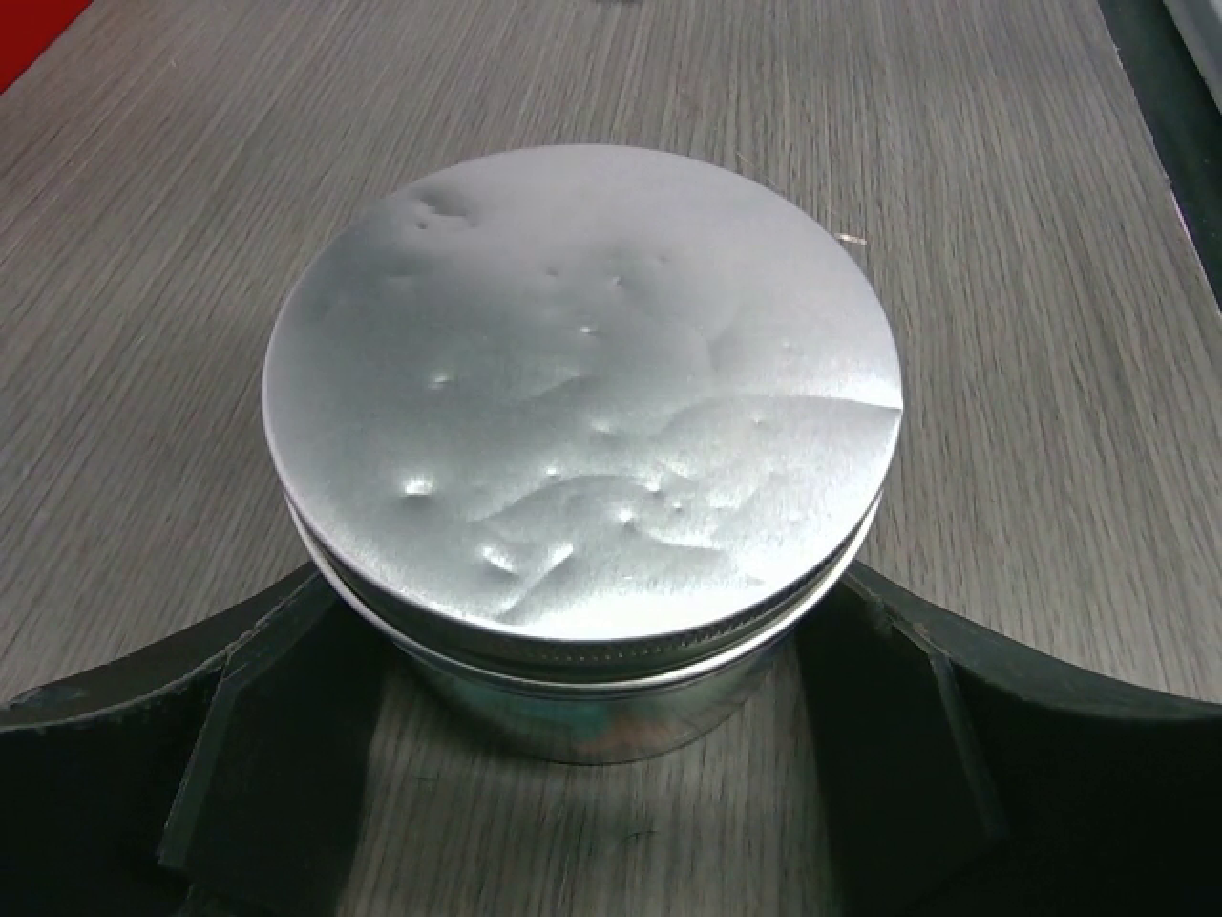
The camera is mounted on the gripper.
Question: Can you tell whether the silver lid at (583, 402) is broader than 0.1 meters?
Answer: No.

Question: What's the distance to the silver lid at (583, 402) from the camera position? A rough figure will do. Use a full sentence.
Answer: The z-distance from the camera to the silver lid at (583, 402) is 0.09 meters.

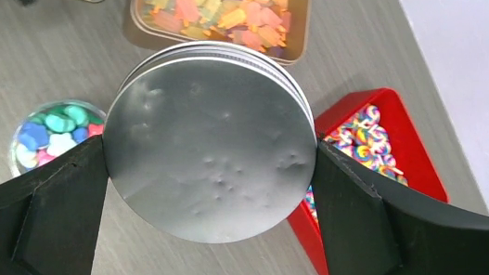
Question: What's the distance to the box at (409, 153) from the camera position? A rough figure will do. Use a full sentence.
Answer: The z-distance from the camera to the box at (409, 153) is 0.46 meters.

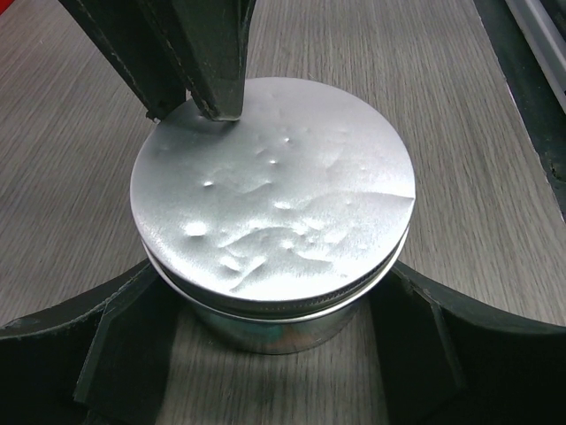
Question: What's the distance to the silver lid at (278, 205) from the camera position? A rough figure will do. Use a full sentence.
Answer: The z-distance from the camera to the silver lid at (278, 205) is 0.09 meters.

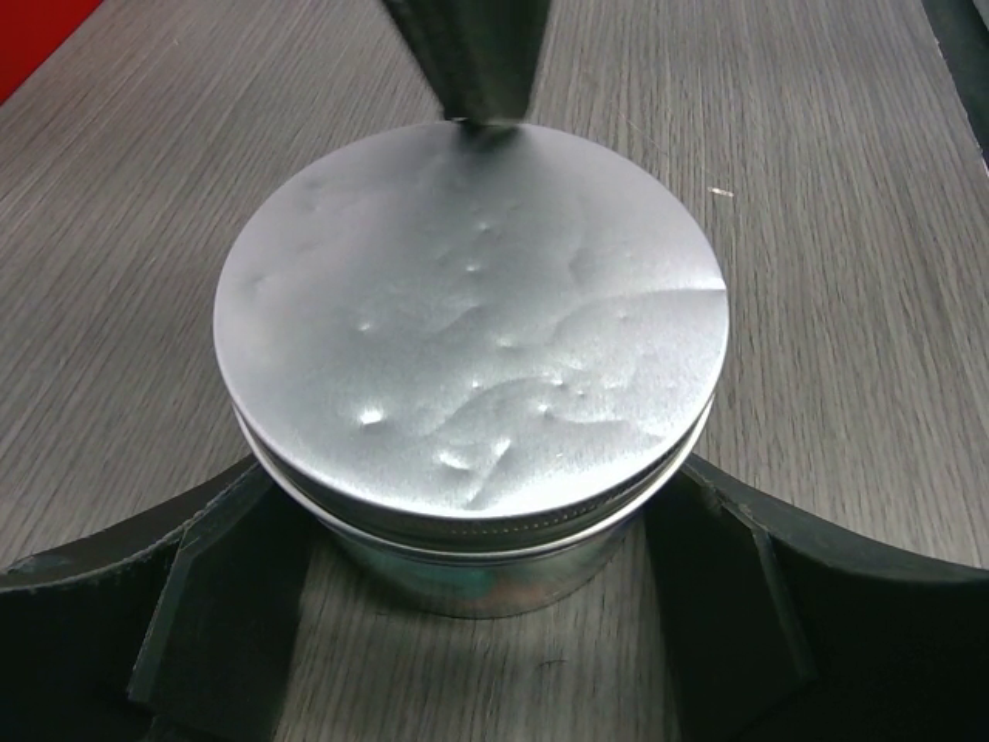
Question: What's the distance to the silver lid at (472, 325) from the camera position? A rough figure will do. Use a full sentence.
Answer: The z-distance from the camera to the silver lid at (472, 325) is 0.09 meters.

